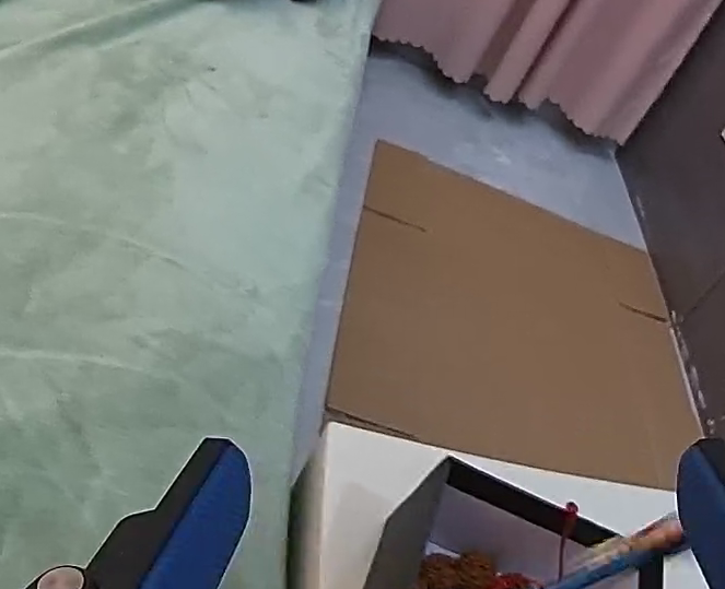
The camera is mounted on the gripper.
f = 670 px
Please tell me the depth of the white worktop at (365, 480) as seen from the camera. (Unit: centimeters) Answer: I'd say 28.5cm.
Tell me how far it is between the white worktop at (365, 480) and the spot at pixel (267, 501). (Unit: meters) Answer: Roughly 0.044m.
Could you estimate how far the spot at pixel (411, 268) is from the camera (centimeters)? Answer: Somewhere near 110.6cm.
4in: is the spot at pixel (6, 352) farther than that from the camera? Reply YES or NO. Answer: YES.
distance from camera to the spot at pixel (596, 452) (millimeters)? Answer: Around 962mm.
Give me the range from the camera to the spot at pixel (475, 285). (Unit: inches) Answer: Roughly 44.7in from the viewpoint.
